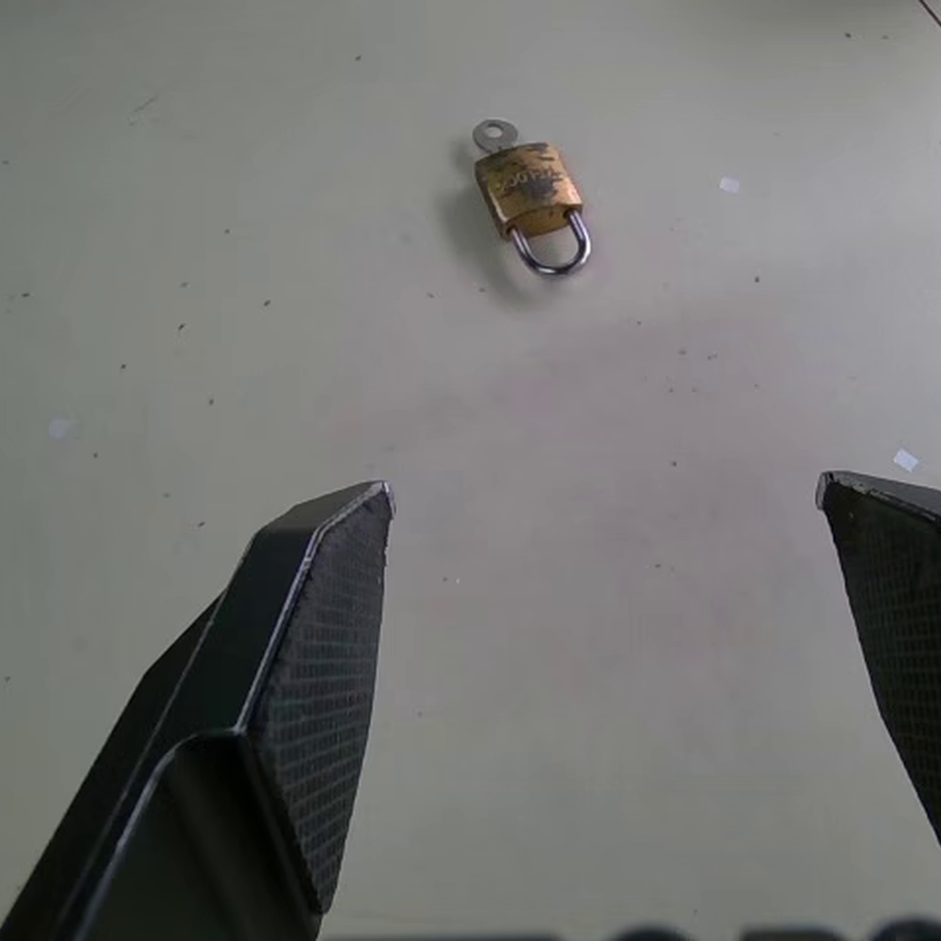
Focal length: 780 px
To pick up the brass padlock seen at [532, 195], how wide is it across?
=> 1.0 inches
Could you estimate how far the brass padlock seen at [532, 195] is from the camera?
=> 8.5 inches
